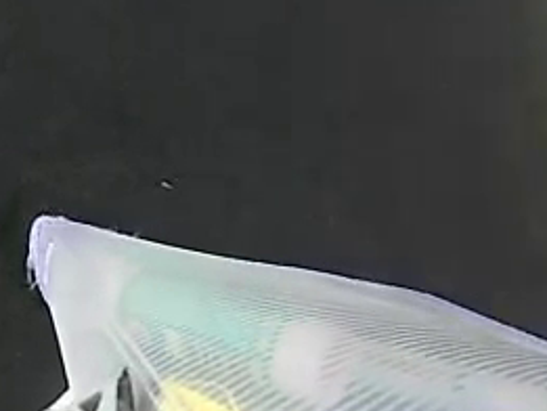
What's the depth of the spot at pixel (x=407, y=269) in this frame (centimeters)?
Approximately 32.7 centimetres
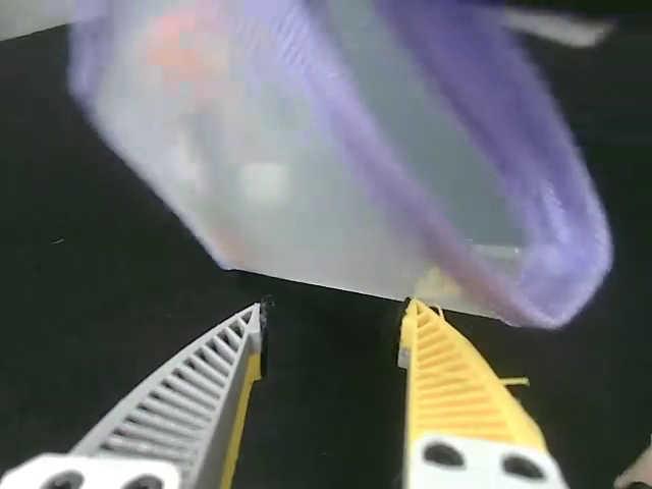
What's the depth of the spot at pixel (x=487, y=456) in this frame (centimeters)?
Approximately 7.5 centimetres
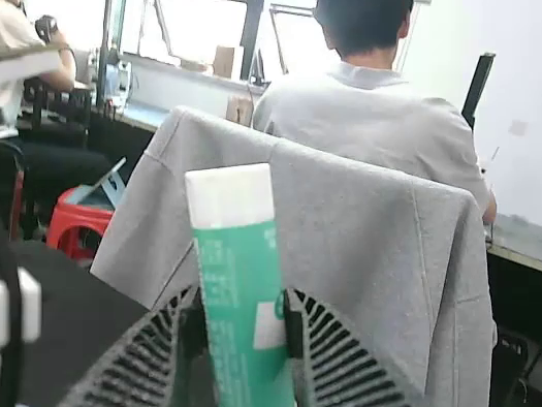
What's the depth of the spot at pixel (x=104, y=134) in this frame (centimeters)?
Approximately 208.1 centimetres
